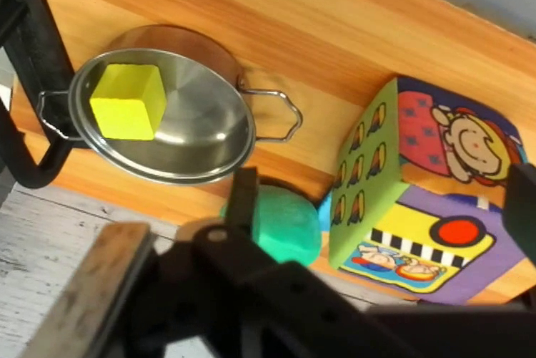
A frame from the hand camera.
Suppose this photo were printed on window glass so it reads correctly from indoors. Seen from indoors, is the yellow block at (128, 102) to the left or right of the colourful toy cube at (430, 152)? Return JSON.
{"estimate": "left"}

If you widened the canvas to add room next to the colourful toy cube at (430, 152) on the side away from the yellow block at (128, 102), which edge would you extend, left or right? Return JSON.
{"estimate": "right"}

